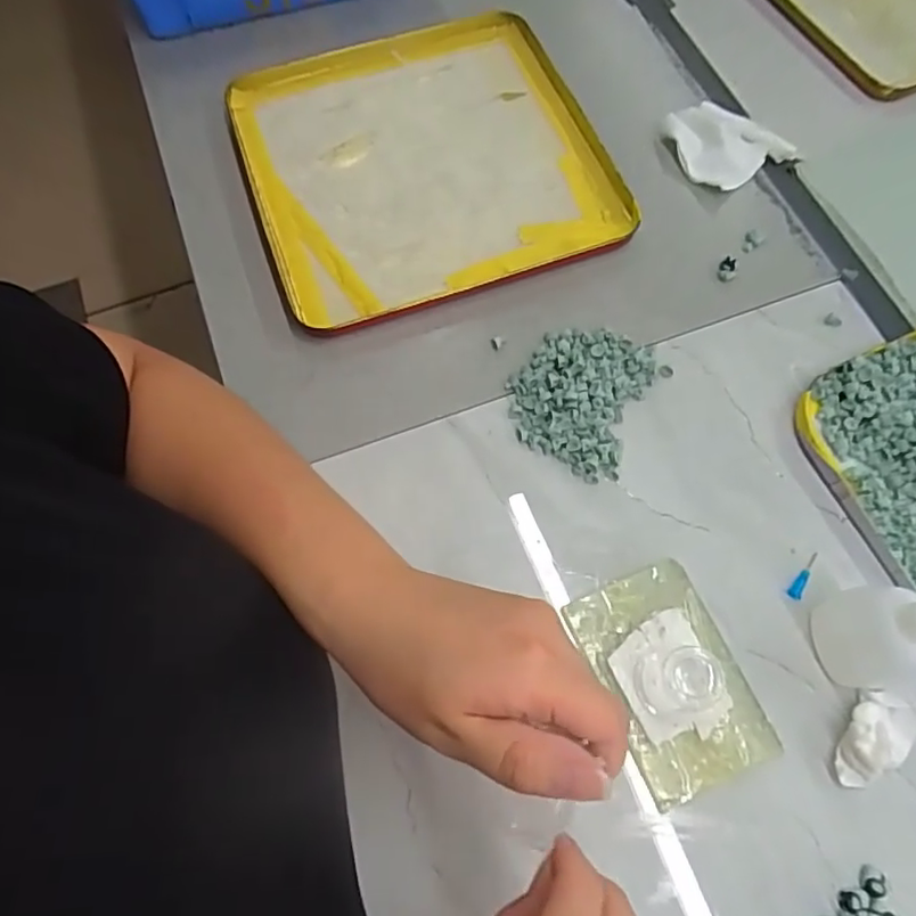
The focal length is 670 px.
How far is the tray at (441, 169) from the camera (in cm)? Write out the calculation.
Opposite edges: (256, 215), (586, 117)
Real size ~ 24.8 cm
Apparent size = sqrt((586 - 256)**2 + (215 - 117)**2) = 344 px
Distance from the camera = focal length * real size / apparent size = 670 * 24.8 / 344 = 48.3 cm
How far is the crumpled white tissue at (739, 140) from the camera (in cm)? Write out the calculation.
Opposite edges: (686, 175), (774, 132)
Real size ~ 7.0 cm
Apparent size = sqrt((774 - 686)**2 + (175 - 132)**2) = 98 px
Distance from the camera = focal length * real size / apparent size = 670 * 7.0 / 98 = 47.9 cm
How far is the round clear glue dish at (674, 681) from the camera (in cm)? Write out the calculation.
Opposite edges: (634, 681), (725, 681)
Real size ~ 4.4 cm
Apparent size = 725 - 634 = 91 px
Distance from the camera = focal length * real size / apparent size = 670 * 4.4 / 91 = 32.4 cm
